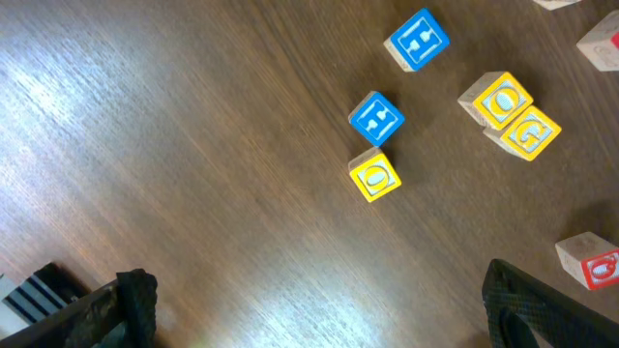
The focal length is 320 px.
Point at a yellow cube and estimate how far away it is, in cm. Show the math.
Location: (372, 173)
Opposite edges: (361, 155), (385, 193)
Apparent size = √((385 − 361)² + (193 − 155)²) = 45 px
Actual size ≈ 3.6 cm
Distance from the camera = focal length × actual size ÷ apparent size = 320 × 3.6 ÷ 45 = 25.6 cm
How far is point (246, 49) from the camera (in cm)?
25.7
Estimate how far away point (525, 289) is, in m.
0.07
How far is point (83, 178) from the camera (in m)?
0.30
